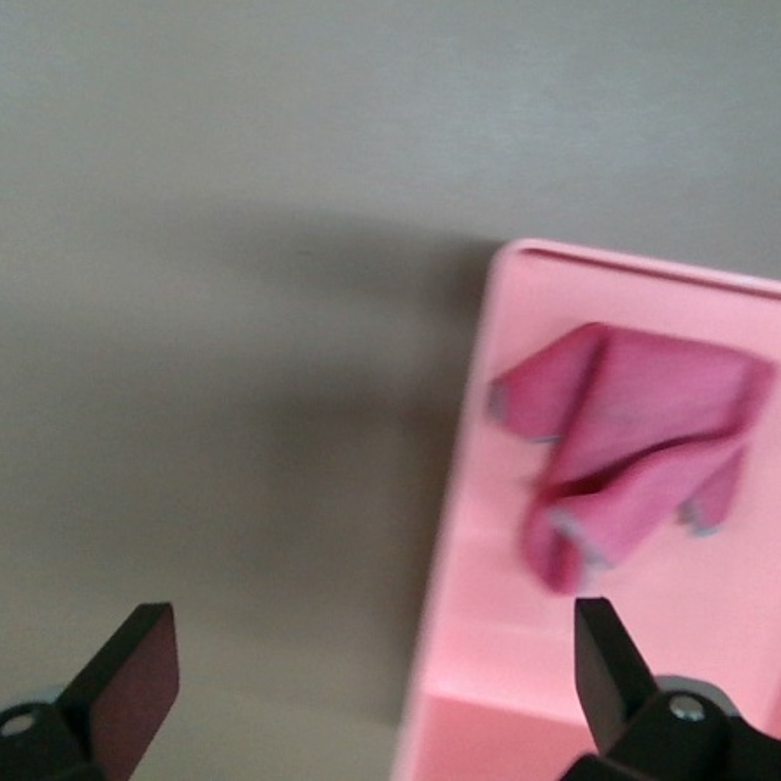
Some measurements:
**Question:** fingers to the fleecy cloth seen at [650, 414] how far
No need to be exact.
**Answer:** Approx. 25 cm.

